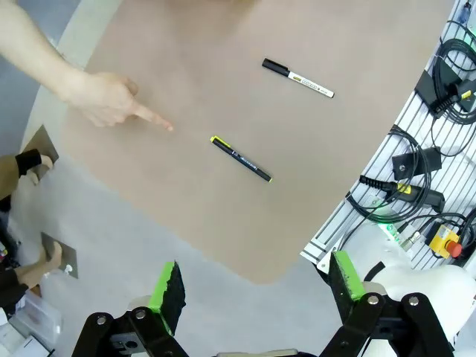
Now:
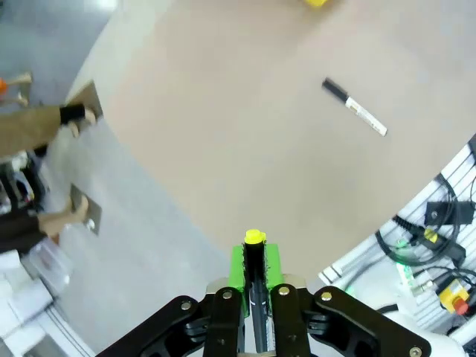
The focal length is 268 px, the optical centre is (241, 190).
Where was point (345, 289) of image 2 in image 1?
hidden
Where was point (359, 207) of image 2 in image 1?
[326, 171]
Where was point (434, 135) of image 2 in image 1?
[380, 86]
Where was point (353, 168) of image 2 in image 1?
[310, 134]
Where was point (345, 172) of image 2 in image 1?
[304, 139]
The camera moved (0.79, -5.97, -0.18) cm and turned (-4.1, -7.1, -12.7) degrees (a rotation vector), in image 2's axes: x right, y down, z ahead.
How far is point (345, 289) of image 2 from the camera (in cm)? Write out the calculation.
Match in image 1: hidden, so can't triangulate
Estimated depth ≈ 64.9 cm
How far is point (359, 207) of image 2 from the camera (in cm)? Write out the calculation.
Match in image 1: (326, 171)
Lens distortion: too large to triangulate
Estimated depth ≈ 46.3 cm
